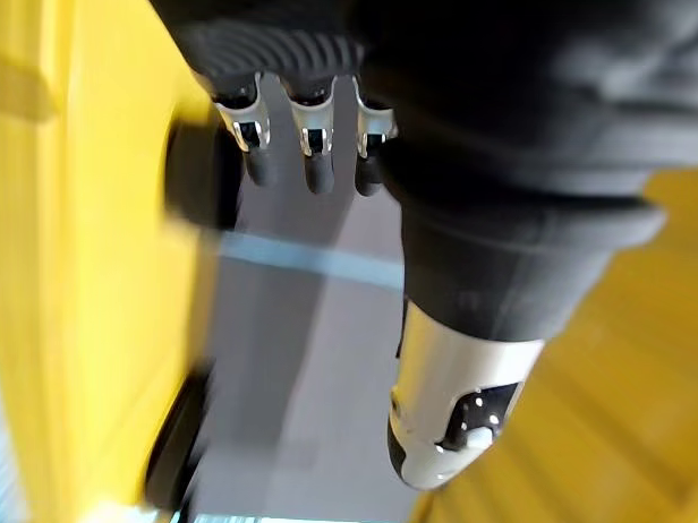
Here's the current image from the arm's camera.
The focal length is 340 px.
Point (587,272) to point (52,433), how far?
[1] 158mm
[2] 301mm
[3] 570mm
2
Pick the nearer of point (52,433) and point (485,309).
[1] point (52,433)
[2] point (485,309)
2
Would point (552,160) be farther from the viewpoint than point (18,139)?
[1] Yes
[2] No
2
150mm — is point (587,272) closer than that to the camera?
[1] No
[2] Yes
2
